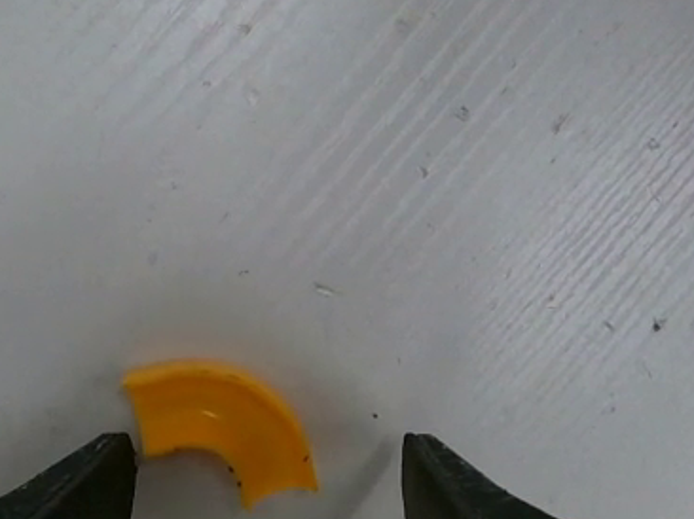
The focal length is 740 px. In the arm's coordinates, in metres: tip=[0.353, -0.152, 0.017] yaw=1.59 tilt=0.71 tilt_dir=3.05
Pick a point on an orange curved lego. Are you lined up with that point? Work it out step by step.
Orange curved lego: at (207, 406)
Where the gripper would land if lowered straight down: (262, 449)
Gap right in the image ≈ -0.010 m
Gap up in the image ≈ 0.010 m
Image right, in the arm's axes = (cos(yaw), sin(yaw)) = (cos(1.59), sin(1.59)) = (-0.019, 1.000)
Image up, in the arm's axes = (-sin(yaw), cos(yaw)) = (-1.000, -0.019)
Move = gap right * image right + gap up * image up = -0.010 * (-0.019, 1.000) + 0.010 * (-1.000, -0.019) = (-0.010, -0.010) m
Target = tip + move = (0.353, -0.152) + (-0.010, -0.010) = (0.343, -0.162) m
Length of the move = sqrt((-0.010)^2 + (-0.010)^2) = 0.014 m
Lined up (within 0.02 m)? 0.014 < 0.02, so yes
